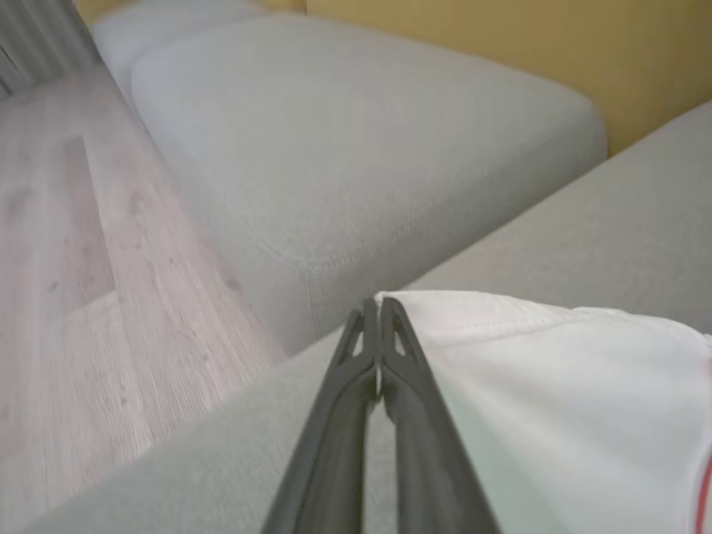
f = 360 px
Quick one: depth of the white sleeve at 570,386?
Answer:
Looks like 6.9 in.
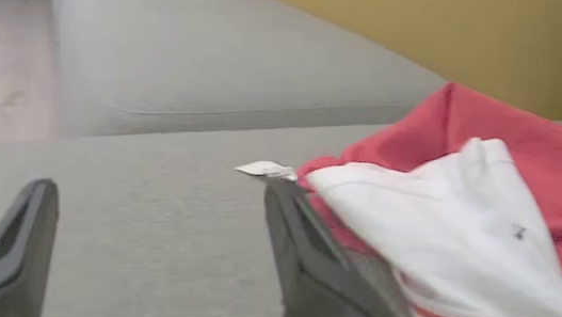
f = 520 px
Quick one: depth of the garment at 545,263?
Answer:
Looks like 10.0 in.
